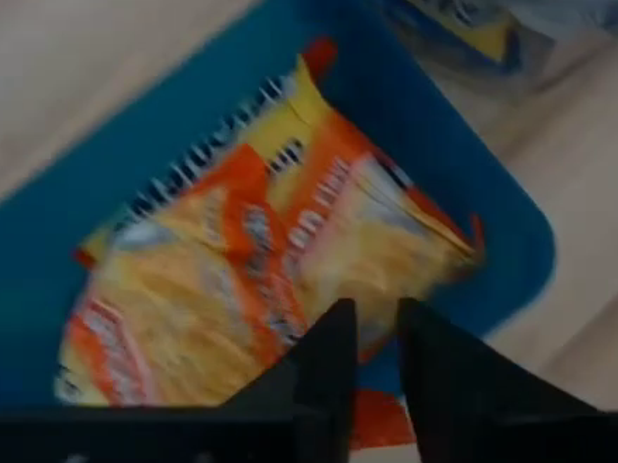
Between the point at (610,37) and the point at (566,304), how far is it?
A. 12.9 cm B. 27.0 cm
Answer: A.
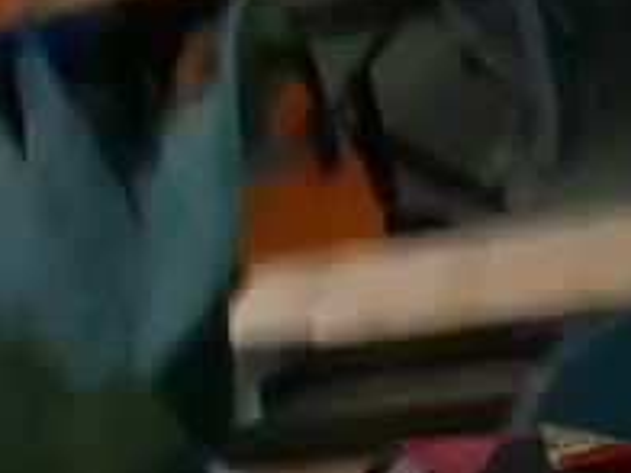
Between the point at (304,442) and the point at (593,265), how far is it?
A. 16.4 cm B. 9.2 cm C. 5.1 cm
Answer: A.
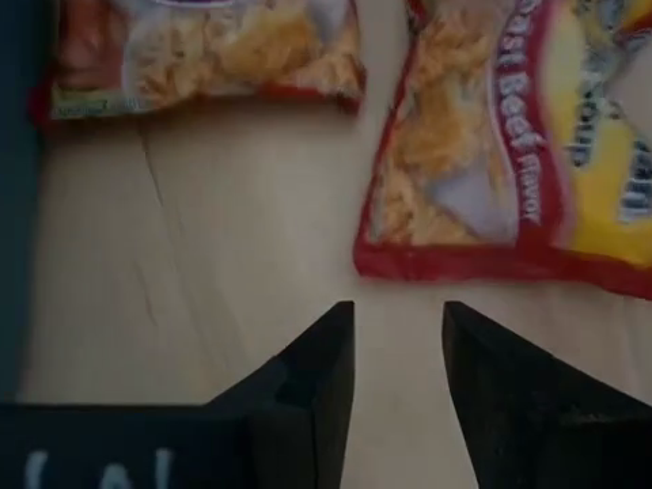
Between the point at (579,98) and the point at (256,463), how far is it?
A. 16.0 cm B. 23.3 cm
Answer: A.
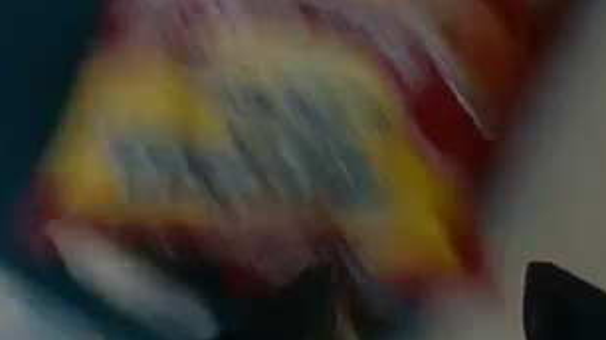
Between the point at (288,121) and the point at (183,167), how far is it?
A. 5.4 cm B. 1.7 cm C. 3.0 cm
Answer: C.
